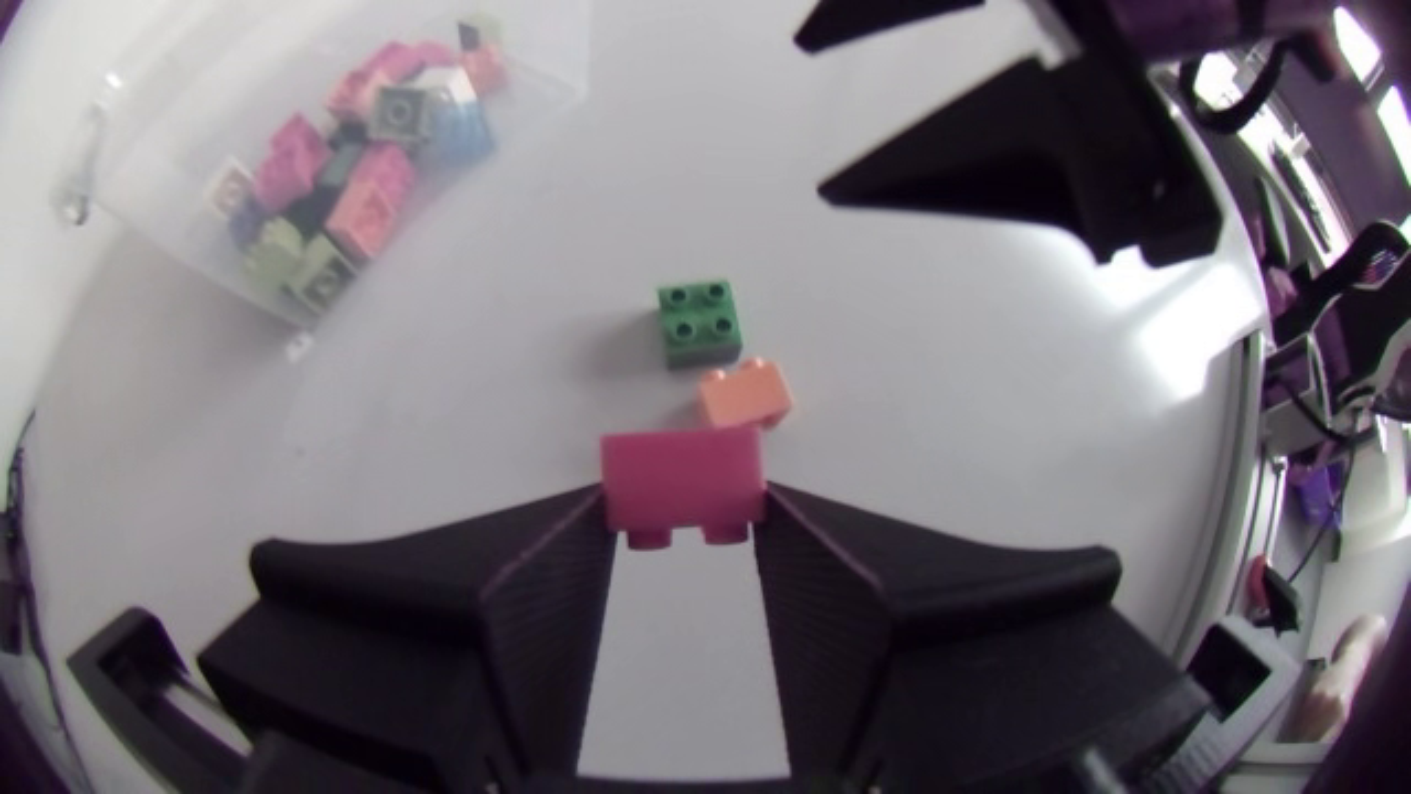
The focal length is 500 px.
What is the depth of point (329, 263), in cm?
20.6
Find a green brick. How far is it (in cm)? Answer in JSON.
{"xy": [702, 323], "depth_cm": 20.6}
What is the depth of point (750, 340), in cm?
22.4
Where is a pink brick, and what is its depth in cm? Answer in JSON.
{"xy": [684, 484], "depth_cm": 9.4}
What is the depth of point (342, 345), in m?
0.219
